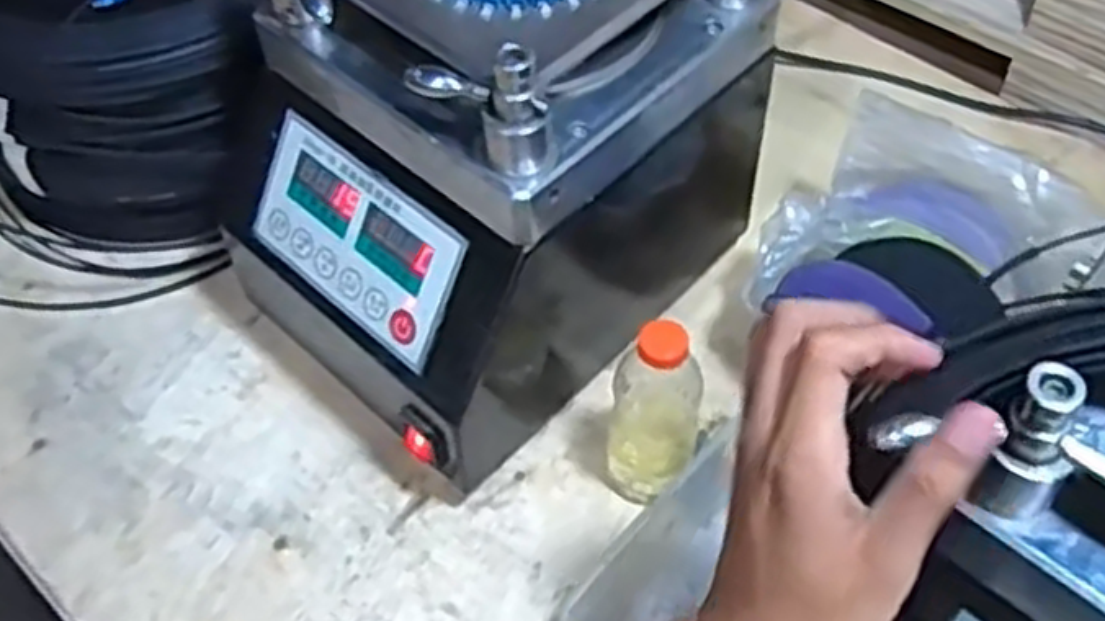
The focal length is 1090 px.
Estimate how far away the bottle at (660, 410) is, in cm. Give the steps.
Opposite edges: (664, 318), (646, 503)
Real span ≈ 10.6 cm
Apparent span = √((664 - 646)² + (503 - 318)²) = 186 px
Distance = focal length × real span / apparent span = 1090 × 10.6 / 186 = 62.1 cm
